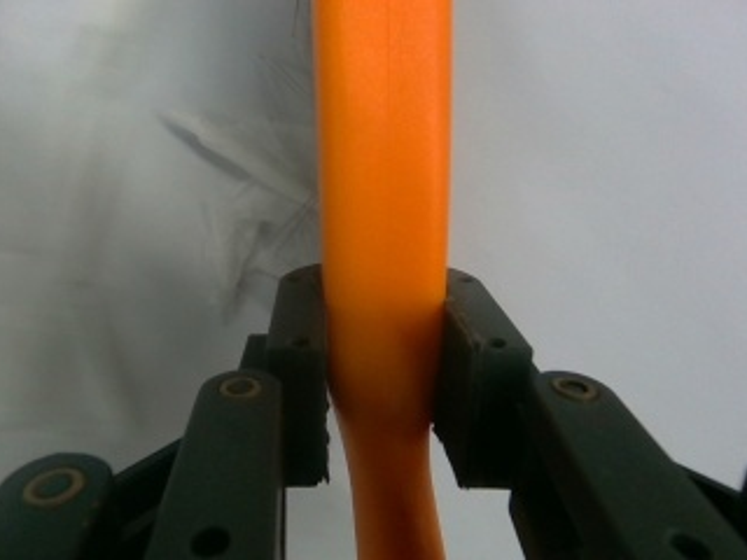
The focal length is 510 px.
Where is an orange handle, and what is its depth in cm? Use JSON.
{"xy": [381, 38], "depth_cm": 7.6}
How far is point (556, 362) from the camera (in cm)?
17.3
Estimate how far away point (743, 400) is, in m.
0.193
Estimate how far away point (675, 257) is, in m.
0.177
